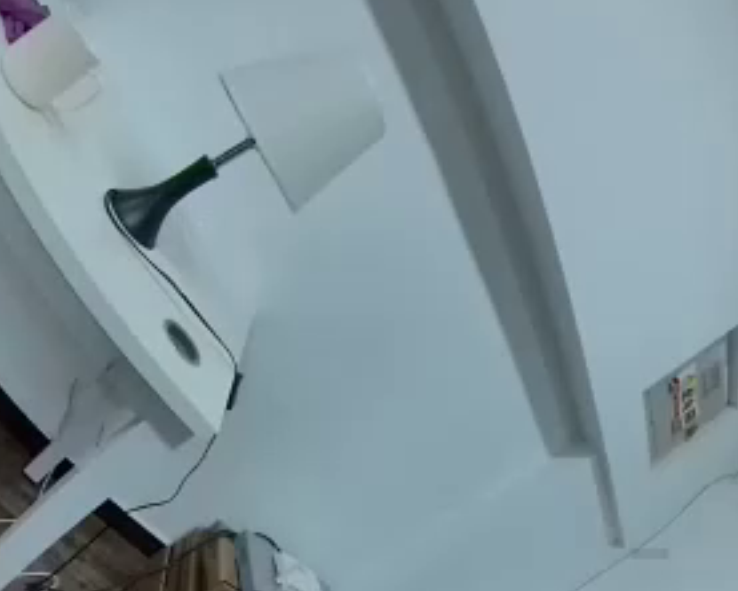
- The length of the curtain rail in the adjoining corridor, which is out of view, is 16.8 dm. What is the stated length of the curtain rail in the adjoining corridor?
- 16.8 dm
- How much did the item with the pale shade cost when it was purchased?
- Its purchase price cannot be determined from the photograph.
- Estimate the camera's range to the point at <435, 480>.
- 116.6 cm
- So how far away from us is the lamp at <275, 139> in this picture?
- 51.5 cm
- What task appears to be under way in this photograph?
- No particular task is evident, as the photograph merely shows a tilted view of a desk and the surrounding room.
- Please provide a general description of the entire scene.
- The photograph presents a strongly tilted view of a room with pale walls. A white desk on the left holds a lamp with a dark base and a white shade, as well as a white mug-like container near the upper corner. Cables hang from the desk towards a dark wooden-looking floor, and a grey ledge or beam runs across the upper part of the wall.
